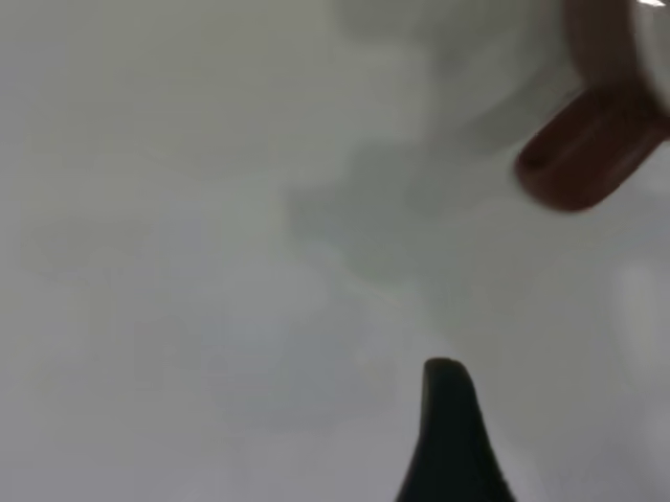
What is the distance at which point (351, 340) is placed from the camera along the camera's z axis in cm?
28.9

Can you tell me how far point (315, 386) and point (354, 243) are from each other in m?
0.073

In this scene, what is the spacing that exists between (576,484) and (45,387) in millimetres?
260

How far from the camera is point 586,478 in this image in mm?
291

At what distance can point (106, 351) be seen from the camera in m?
0.313

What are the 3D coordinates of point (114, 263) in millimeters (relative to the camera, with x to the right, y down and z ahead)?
(-105, 2, 297)

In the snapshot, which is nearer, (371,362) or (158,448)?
(371,362)

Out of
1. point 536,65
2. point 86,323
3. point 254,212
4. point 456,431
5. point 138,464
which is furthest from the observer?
point 138,464

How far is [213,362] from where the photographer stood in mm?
305

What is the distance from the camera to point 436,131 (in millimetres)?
254

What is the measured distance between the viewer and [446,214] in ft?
0.863

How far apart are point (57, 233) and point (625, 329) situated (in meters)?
0.253

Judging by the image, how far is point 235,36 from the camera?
257mm

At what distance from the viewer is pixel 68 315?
0.310 meters

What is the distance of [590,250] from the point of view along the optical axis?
10.15 inches

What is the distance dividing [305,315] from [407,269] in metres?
0.052

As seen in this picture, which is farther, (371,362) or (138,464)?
(138,464)

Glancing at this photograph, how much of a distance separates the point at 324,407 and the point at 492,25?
0.181m

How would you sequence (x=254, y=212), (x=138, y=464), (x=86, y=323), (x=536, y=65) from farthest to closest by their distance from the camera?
(x=138, y=464) → (x=86, y=323) → (x=254, y=212) → (x=536, y=65)

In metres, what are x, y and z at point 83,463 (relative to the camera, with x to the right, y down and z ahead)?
(-0.135, 0.107, 0.338)

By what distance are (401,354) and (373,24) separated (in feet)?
0.457

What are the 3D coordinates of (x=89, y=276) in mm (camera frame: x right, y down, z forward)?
(-118, 8, 302)

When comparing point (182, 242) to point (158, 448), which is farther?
point (158, 448)
